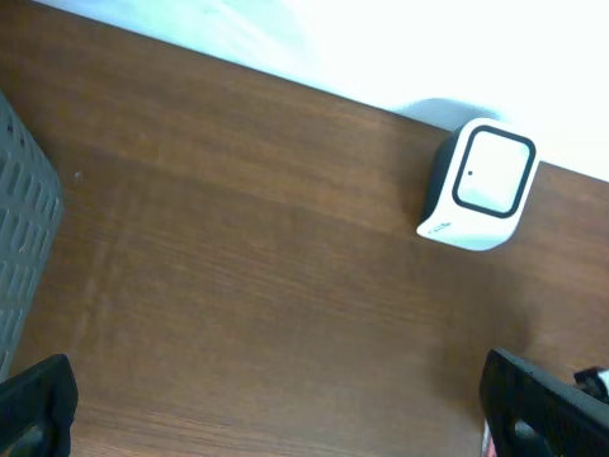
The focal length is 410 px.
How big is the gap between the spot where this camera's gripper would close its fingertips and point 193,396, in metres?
0.357

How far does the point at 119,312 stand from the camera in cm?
41.1

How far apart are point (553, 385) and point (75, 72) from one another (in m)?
0.528

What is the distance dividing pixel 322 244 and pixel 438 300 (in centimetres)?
14.8

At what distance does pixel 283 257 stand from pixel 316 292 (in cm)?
5.3

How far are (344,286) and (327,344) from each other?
0.217 ft

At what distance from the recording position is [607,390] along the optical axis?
38.7 cm

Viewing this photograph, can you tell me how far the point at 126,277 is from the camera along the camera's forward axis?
419 millimetres

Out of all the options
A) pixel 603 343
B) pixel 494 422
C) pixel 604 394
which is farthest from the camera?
pixel 603 343

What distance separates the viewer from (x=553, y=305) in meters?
0.510

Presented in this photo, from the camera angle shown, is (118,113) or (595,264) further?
(595,264)

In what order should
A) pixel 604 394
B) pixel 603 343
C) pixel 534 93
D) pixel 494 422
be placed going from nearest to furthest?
1. pixel 494 422
2. pixel 604 394
3. pixel 534 93
4. pixel 603 343

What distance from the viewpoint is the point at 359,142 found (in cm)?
50.5

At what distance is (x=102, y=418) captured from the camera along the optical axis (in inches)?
15.25

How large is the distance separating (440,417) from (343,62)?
401 mm

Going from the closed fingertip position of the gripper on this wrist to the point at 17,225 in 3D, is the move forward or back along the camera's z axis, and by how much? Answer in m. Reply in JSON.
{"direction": "forward", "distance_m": 0.222}

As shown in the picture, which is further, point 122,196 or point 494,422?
point 122,196

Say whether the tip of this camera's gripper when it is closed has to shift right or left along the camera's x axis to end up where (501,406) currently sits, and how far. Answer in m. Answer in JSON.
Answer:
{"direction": "right", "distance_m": 0.048}

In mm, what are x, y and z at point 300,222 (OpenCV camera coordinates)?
(-6, -6, 469)

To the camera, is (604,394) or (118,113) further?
(118,113)

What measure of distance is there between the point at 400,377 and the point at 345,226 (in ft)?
0.578

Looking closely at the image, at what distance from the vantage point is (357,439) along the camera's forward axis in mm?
431

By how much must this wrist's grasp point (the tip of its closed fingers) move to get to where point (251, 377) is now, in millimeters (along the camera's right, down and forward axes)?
(-49, 120, 328)

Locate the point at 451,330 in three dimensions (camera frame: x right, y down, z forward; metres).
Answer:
(0.166, 0.116, 0.477)

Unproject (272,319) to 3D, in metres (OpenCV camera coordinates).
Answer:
(-0.035, 0.097, 0.440)

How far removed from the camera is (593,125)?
45.5 cm

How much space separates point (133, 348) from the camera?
40.6cm
